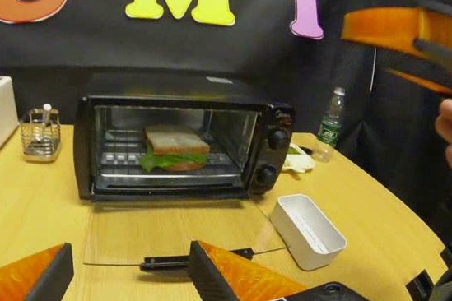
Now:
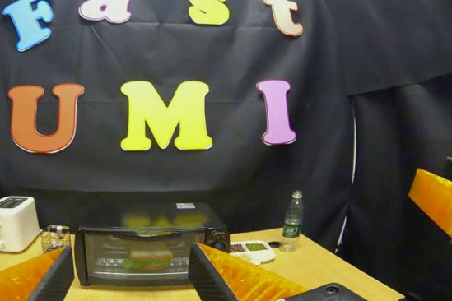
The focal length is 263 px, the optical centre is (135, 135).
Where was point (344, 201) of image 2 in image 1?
[359, 119]
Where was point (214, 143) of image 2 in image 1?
[237, 21]
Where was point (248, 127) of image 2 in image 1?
[274, 12]
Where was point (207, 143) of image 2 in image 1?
[230, 19]
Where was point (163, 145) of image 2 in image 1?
[178, 14]
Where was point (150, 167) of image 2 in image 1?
[160, 40]
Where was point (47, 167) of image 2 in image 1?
[29, 39]
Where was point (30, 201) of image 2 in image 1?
[5, 80]
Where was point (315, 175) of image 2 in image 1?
[337, 81]
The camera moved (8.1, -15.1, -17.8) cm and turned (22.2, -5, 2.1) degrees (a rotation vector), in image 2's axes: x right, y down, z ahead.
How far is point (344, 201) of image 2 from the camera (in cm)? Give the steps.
In image 1: (359, 119)
Lens distortion: too large to triangulate
Estimated depth: about 92.8 cm
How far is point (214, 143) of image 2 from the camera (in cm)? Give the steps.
In image 1: (237, 21)
Lens distortion: too large to triangulate
Estimated depth: about 98.2 cm
